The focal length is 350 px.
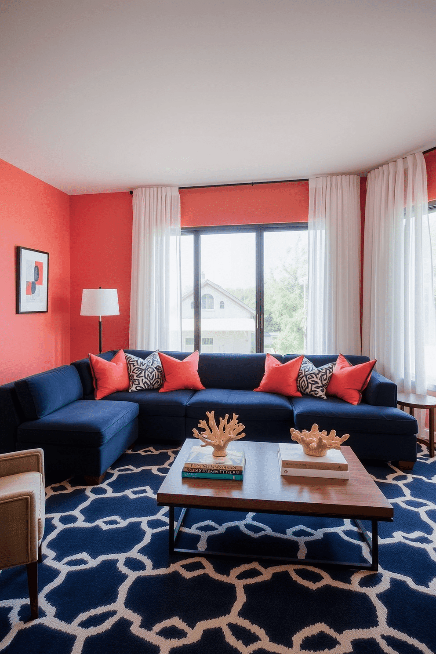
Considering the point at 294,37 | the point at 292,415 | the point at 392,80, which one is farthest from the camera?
the point at 292,415

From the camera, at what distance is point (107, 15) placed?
1874mm

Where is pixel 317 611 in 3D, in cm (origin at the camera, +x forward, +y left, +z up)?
(157, -44, -126)

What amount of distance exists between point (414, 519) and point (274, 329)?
2.69 m

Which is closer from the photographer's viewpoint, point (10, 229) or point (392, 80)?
point (392, 80)

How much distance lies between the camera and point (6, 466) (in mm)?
1862

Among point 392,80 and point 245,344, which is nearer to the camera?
point 392,80

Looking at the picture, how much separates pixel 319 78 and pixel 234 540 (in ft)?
9.86

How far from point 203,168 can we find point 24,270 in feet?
7.67

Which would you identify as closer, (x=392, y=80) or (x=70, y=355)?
(x=392, y=80)

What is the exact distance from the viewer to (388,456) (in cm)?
297

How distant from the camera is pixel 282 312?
4.59 metres

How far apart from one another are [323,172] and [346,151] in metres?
0.61

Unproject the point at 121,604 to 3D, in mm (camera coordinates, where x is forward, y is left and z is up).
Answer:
(1602, 435, -1254)

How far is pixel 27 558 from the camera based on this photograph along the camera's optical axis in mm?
1475

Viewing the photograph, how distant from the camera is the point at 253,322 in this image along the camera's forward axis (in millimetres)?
4672

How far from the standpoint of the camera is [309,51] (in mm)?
2154

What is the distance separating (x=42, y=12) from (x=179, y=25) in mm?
709

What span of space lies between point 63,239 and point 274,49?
366cm

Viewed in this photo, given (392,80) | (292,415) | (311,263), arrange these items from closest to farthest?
(392,80) → (292,415) → (311,263)

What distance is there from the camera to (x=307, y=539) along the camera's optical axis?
2.06 metres

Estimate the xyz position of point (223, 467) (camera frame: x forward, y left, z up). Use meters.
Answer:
(1.97, -0.03, -0.78)

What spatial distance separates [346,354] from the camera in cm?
404
